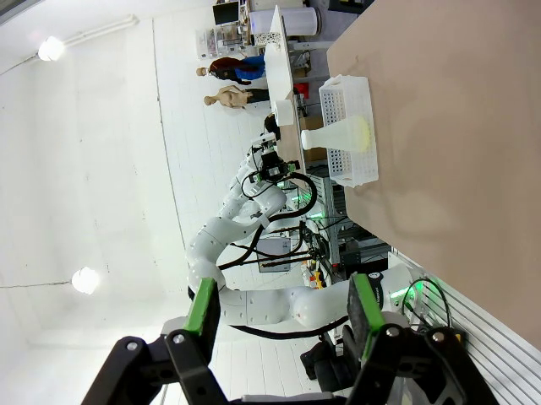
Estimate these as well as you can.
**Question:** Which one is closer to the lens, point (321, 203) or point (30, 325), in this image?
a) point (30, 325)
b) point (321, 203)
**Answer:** b)

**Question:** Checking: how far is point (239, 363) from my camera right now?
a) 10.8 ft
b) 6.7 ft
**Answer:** a)

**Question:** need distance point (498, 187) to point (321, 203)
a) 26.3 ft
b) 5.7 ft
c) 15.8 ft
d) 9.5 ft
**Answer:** b)

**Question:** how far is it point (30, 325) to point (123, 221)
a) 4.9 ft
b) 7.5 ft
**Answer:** b)

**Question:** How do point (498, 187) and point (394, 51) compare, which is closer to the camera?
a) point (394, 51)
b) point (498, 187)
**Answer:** b)

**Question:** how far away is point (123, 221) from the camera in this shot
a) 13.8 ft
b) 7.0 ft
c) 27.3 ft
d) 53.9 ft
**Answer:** a)

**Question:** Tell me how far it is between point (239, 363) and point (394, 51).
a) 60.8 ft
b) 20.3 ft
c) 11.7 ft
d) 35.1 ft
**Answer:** c)

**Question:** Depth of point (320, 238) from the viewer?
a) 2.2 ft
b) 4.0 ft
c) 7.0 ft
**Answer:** c)

